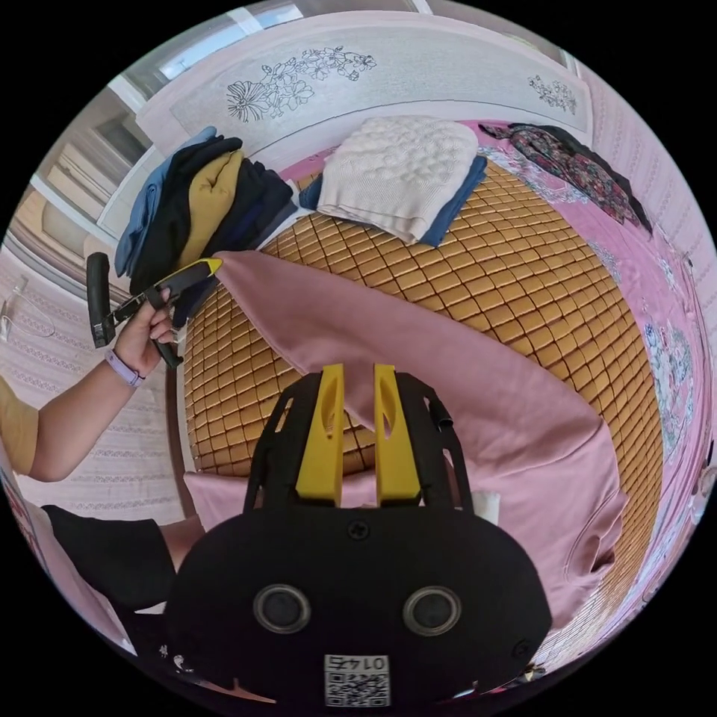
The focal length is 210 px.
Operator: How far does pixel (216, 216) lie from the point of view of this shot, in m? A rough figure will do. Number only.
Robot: 0.25
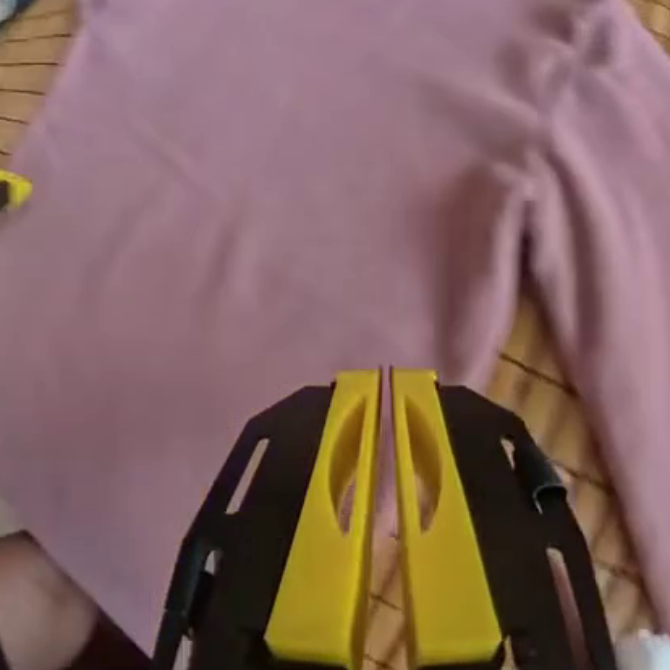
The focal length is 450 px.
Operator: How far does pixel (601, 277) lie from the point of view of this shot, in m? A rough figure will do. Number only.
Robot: 0.26
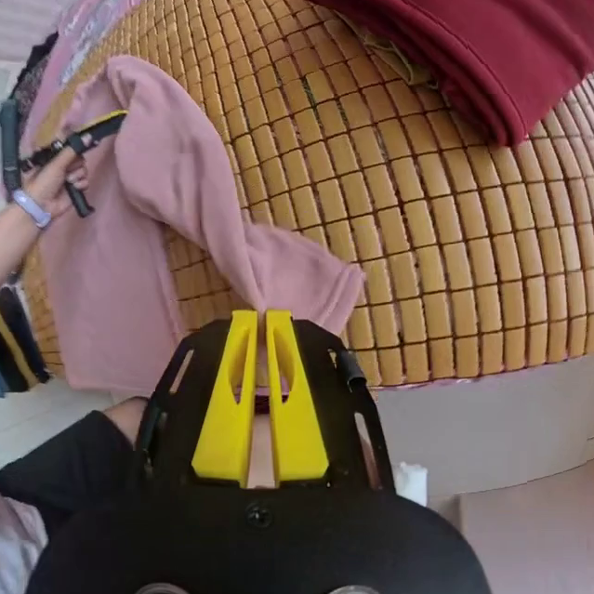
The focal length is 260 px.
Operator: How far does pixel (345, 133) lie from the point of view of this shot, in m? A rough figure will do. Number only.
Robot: 0.24
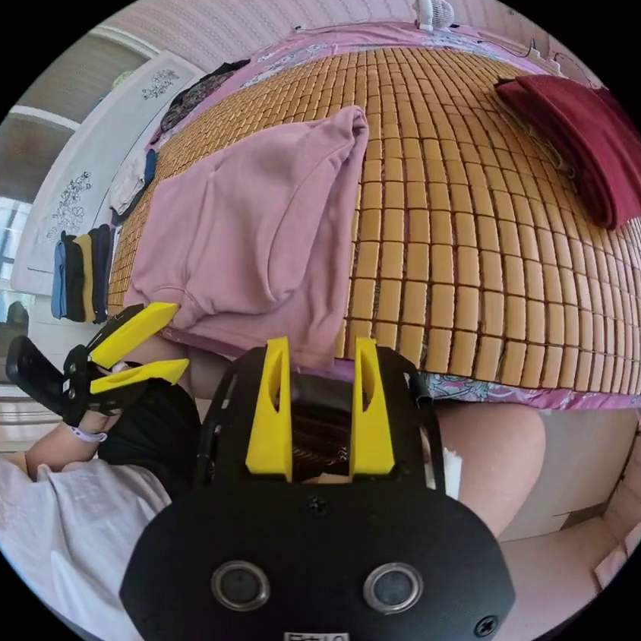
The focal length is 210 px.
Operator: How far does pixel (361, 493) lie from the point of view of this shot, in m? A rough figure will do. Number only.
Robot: 0.04
